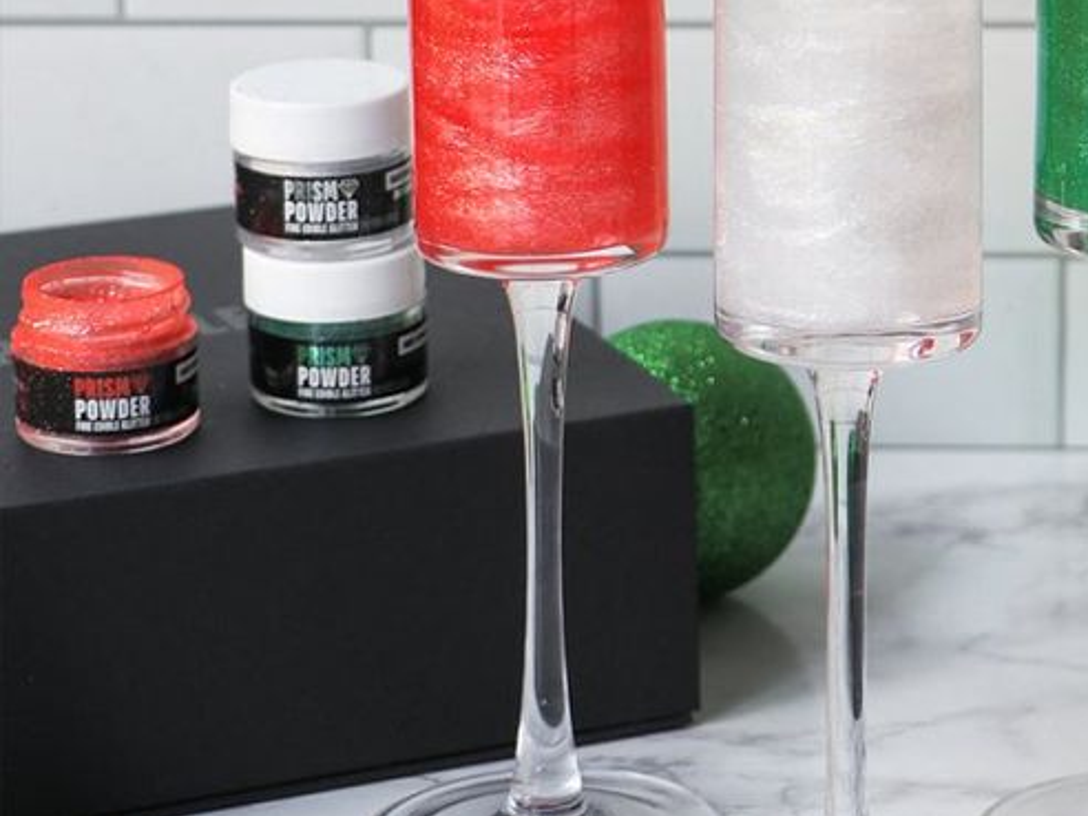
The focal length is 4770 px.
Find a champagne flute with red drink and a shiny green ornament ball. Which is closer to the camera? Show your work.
Champagne flute with red drink: pixel (538, 91), depth ≈ 81.4 cm
Shiny green ornament ball: pixel (733, 445), depth ≈ 97.3 cm
Depths: 81.4 < 97.3
Closer: champagne flute with red drink
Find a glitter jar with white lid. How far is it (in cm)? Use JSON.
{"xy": [323, 158], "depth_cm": 89.7}
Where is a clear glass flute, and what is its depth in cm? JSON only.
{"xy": [845, 166], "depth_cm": 77.8}
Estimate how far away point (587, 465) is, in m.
0.915
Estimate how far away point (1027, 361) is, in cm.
109.3
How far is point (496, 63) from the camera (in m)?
0.814
